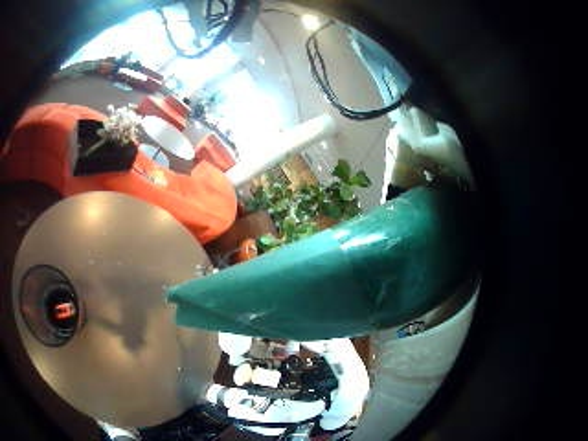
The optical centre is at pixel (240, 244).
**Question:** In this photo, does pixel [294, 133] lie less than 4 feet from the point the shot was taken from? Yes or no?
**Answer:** No.

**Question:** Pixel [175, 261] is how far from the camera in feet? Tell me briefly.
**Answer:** Somewhere near 1.9 feet.

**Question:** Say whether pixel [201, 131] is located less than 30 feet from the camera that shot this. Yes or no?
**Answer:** Yes.

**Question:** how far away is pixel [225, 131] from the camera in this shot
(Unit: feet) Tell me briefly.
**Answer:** I'd estimate 14.1 feet.

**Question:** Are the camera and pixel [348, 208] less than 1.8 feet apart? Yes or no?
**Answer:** No.

